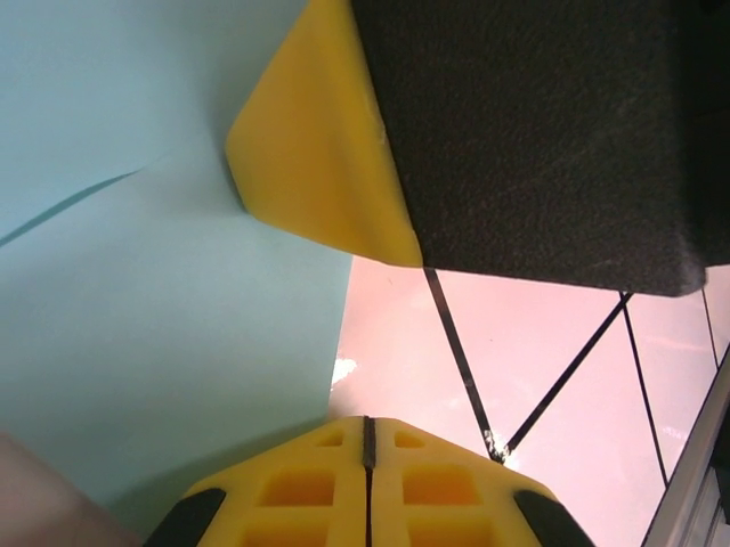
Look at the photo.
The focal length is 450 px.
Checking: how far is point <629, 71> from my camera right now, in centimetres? Roughly 4 centimetres
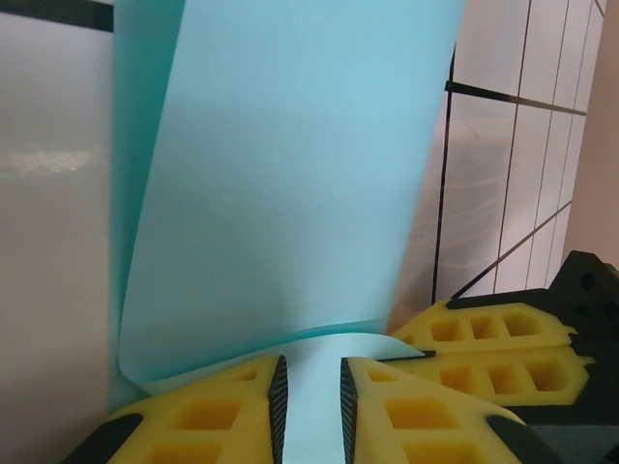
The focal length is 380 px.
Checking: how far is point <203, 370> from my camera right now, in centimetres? Roughly 8 centimetres
